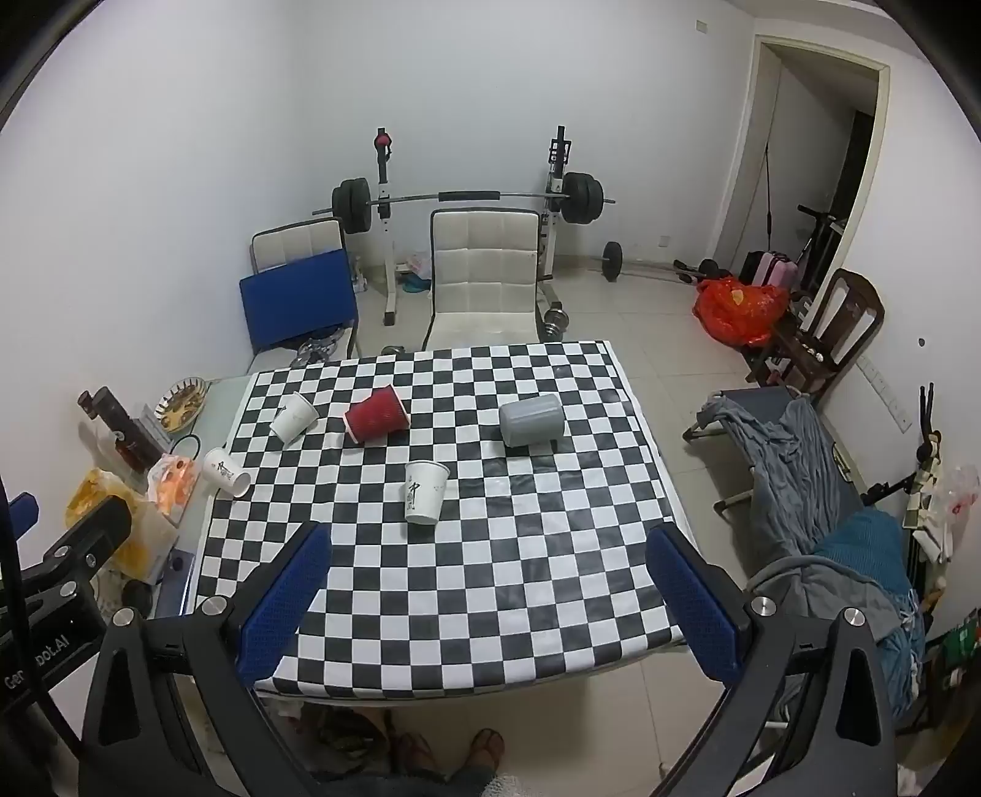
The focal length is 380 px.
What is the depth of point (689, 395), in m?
1.858
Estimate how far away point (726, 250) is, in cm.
257.2
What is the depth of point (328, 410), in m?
0.761
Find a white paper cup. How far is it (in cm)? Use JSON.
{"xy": [423, 477], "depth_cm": 59.0}
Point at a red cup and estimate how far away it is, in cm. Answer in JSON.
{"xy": [379, 416], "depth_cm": 67.1}
